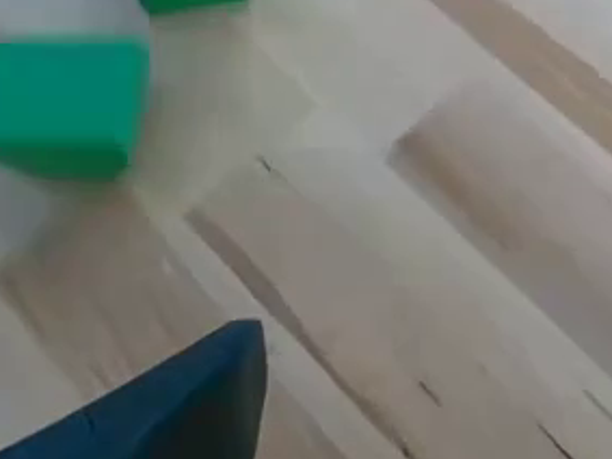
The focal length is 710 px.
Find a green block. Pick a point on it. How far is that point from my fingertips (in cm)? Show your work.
Where the fingertips would meet: at (473, 349), depth: about 10.9 cm
Green block: at (52, 124), depth: about 15.9 cm
Ahead = object depth - fingertip depth = 15.9 - 10.9 = 5.0 cm
Right of the fingertips: about -9.1 cm
Down from the fingertips: about -4.2 cm
Distance = sqrt(ahead^2 + right^2 + down^2) = sqrt(5.0^2 + (-9.1)^2 + (-4.2)^2) = 11.2 cm
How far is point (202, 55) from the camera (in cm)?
19.1
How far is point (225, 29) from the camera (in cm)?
19.4
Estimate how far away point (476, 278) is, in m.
0.169
